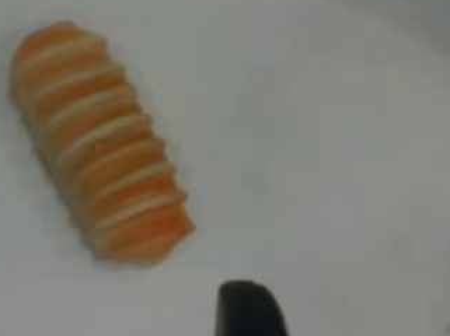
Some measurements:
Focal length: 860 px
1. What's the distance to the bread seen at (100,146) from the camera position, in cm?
45.9 centimeters
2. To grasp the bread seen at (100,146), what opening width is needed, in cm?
6.6 centimeters
